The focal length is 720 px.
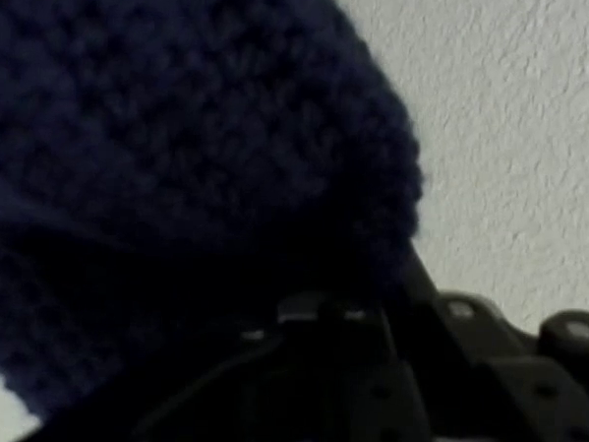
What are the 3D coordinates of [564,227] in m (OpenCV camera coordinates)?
(0.163, 0.004, 0.458)

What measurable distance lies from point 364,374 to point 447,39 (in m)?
0.401

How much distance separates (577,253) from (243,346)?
38.5 cm

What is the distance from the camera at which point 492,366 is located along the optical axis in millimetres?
107

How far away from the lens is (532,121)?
453mm

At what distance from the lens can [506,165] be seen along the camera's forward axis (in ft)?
1.534

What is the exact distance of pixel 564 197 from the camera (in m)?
0.454

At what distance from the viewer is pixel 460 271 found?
0.500m

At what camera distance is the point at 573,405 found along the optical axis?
0.326 ft

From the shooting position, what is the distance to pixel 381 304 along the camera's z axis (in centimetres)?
14.3

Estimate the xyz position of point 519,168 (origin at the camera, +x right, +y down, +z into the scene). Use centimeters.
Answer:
(13.9, -3.3, 46.4)

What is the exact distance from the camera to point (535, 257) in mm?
471

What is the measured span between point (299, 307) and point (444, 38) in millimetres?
375

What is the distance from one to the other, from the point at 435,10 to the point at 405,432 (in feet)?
1.372

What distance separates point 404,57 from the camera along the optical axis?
48.9 cm

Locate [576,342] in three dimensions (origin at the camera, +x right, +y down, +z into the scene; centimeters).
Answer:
(4.5, 2.0, 12.2)
